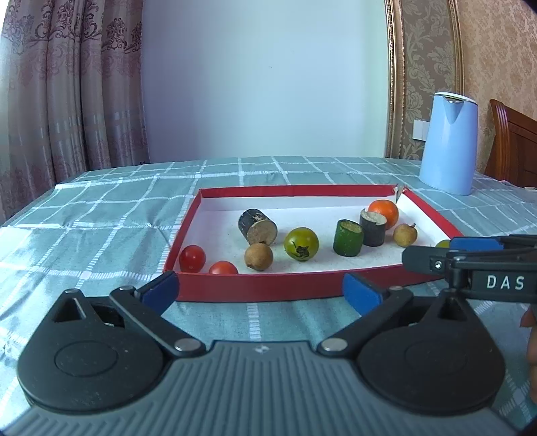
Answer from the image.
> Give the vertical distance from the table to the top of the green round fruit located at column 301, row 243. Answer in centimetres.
About 3.2 centimeters.
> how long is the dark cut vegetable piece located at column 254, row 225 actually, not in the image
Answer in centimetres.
About 4.5 centimeters.
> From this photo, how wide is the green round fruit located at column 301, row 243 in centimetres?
About 3.3 centimeters.
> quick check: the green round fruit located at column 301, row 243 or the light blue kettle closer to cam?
The green round fruit.
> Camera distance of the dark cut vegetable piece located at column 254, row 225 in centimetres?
About 25.3 centimeters.
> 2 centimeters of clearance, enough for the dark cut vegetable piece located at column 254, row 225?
No.
